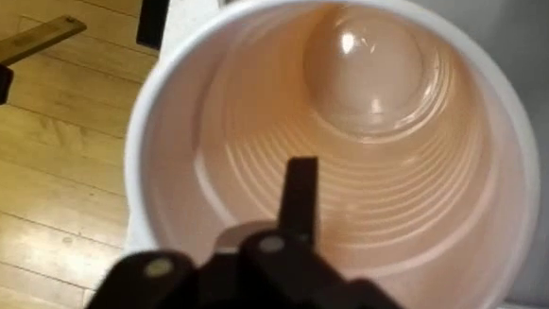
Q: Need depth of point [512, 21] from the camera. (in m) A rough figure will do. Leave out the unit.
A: 0.24
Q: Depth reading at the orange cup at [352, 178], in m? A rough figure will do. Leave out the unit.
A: 0.23
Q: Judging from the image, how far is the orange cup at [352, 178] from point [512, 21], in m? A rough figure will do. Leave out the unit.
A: 0.08
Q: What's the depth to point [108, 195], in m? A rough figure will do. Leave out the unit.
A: 1.36
